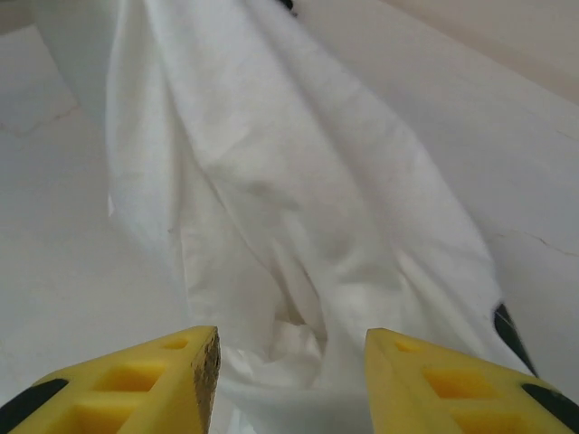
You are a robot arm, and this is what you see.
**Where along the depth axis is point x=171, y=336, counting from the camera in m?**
0.083 metres

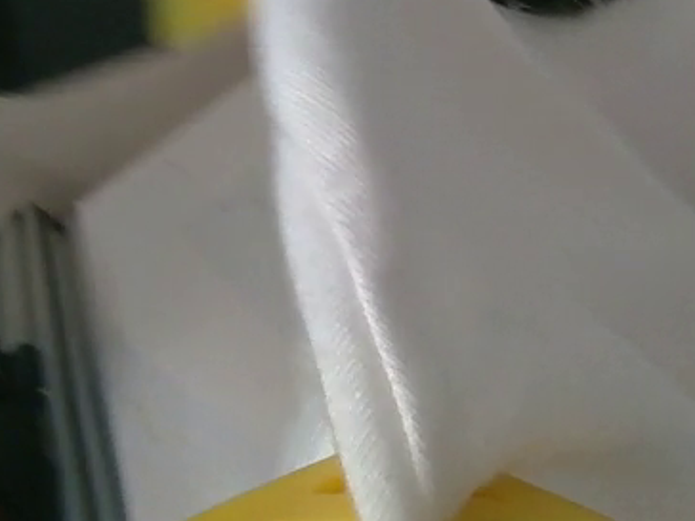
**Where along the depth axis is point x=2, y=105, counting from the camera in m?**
0.668 metres

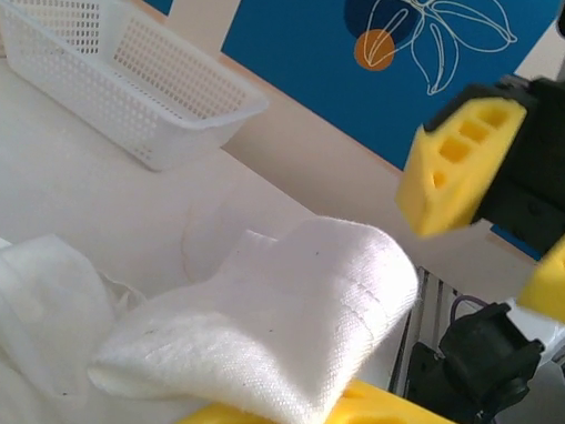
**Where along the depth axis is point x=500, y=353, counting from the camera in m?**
0.394 metres

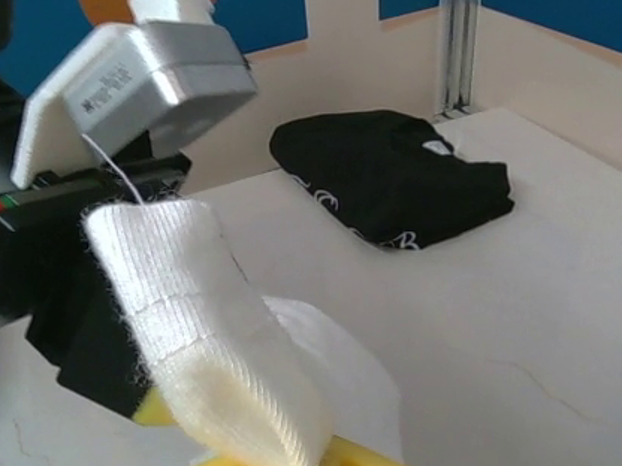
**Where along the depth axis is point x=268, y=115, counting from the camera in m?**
0.807 metres

